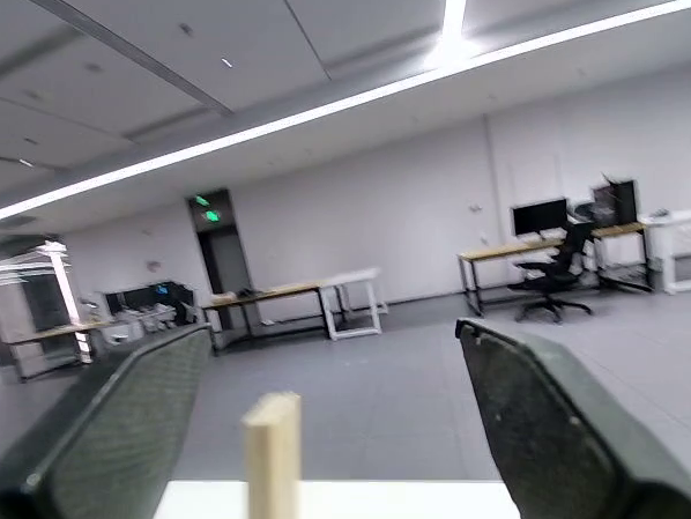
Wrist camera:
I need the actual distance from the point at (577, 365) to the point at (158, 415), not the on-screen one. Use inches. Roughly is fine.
Just about 3 in.
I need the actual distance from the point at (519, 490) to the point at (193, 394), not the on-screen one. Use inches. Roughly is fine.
Just about 3 in.
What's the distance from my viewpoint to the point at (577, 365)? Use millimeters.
63 mm or so.
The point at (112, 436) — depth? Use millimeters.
Approximately 58 mm.
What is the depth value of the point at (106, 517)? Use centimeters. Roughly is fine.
Maybe 6 cm.
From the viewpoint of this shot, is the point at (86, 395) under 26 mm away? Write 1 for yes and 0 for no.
0
